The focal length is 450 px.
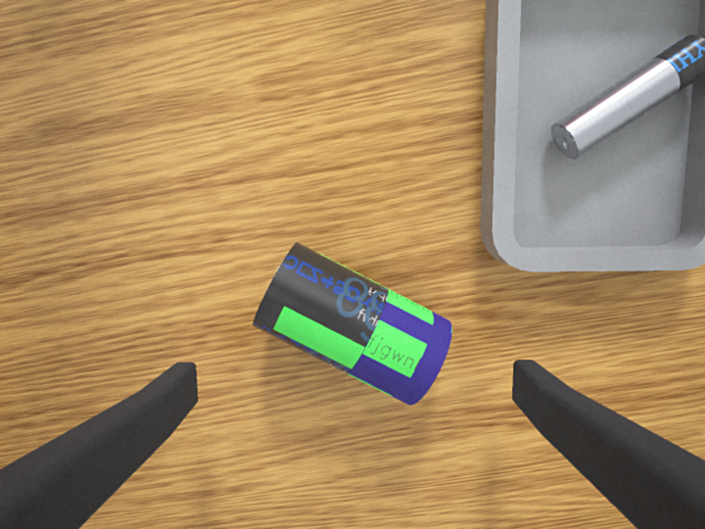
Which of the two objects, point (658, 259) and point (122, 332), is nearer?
point (658, 259)

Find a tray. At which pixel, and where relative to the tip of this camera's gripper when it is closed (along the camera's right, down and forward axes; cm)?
(616, 181), offset (9.4, -7.0, 1.0)

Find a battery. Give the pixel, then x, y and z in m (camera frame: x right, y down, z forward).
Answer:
(631, 97), at (0.089, -0.054, 0.143)

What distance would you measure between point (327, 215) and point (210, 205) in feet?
0.147

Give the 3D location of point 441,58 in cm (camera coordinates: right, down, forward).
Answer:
(3.2, -7.4, 15.9)

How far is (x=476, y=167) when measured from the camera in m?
0.164

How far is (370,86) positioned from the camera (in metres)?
0.162

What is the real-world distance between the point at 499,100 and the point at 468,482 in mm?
147

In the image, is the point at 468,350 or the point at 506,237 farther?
the point at 468,350

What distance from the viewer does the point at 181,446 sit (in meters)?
0.184

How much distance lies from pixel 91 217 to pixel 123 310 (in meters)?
0.038

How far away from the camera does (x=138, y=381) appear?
0.180 meters

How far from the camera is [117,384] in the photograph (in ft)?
0.593

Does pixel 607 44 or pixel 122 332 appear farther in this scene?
pixel 122 332

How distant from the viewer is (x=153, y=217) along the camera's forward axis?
0.171 m

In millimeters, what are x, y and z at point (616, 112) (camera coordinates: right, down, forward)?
(85, -49, 144)

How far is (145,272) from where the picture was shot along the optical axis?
0.174m

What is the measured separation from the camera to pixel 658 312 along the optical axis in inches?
6.69

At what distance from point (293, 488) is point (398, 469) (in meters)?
0.044
